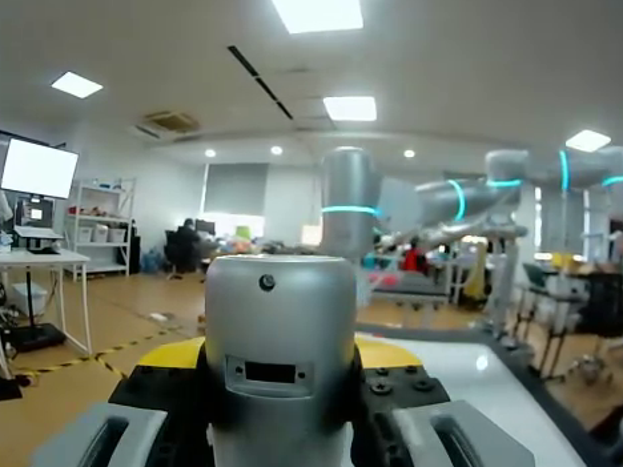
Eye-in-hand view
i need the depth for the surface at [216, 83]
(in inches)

Relative to the camera, the surface at [216, 83] sits at a depth of 106.5 inches.

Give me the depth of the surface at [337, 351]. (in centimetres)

The surface at [337, 351] sits 7.9 centimetres from the camera.

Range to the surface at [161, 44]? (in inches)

The z-distance from the camera to the surface at [161, 44] is 74.0 inches.

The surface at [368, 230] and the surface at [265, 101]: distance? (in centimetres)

The actual distance between the surface at [368, 230] and the surface at [265, 101] is close to 322.6 centimetres.

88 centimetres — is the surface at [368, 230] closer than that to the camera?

yes

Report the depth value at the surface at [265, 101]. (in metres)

The surface at [265, 101] lies at roughly 3.198 metres from the camera.

